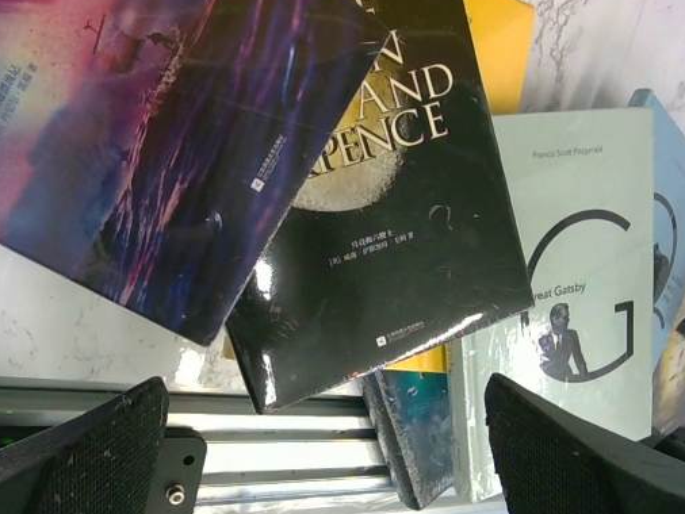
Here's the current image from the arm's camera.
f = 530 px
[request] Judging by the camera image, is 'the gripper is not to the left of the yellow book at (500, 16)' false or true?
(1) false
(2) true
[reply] (1)
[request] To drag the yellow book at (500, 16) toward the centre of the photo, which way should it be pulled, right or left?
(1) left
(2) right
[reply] (1)
